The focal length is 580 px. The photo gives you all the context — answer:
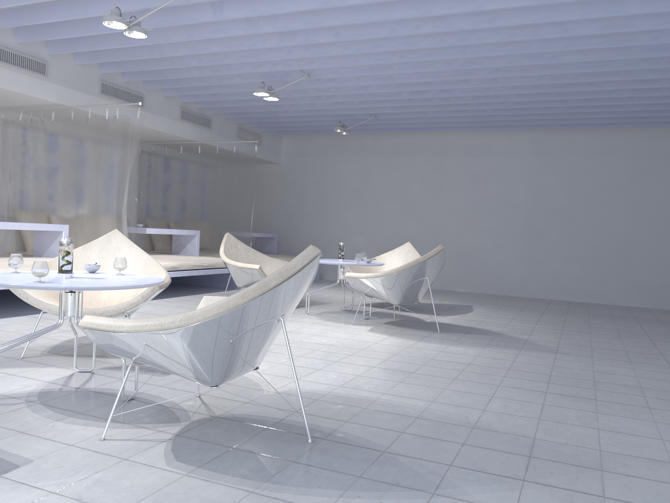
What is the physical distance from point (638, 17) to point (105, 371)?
445 cm

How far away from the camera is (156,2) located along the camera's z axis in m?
4.41

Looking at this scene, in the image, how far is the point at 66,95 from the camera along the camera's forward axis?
6088 millimetres

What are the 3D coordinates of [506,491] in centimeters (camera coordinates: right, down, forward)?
(56, 78, 189)

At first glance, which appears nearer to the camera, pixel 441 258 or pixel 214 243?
pixel 441 258

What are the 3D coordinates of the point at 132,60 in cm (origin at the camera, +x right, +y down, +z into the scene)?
(-220, -207, 629)

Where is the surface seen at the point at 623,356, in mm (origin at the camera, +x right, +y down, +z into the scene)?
(2171, 789, 4360)

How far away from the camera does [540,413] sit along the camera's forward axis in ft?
9.10

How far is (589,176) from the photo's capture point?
27.7ft

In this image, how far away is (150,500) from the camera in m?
1.69

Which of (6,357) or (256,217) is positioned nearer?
(6,357)

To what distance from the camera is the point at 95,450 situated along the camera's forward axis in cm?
204

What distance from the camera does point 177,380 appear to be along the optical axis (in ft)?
9.93

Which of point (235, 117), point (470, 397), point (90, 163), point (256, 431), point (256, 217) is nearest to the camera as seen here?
point (256, 431)

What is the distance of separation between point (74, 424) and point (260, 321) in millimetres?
880

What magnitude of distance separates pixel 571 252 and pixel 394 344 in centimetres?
522

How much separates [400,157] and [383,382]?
680 cm

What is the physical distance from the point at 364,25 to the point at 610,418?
3.57 m

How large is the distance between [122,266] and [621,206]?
24.5 feet

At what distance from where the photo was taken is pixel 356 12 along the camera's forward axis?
4521 mm

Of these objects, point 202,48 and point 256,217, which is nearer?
point 202,48

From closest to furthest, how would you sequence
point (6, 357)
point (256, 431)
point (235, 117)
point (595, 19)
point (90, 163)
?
point (256, 431)
point (6, 357)
point (595, 19)
point (90, 163)
point (235, 117)

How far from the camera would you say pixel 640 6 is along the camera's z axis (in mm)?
4058
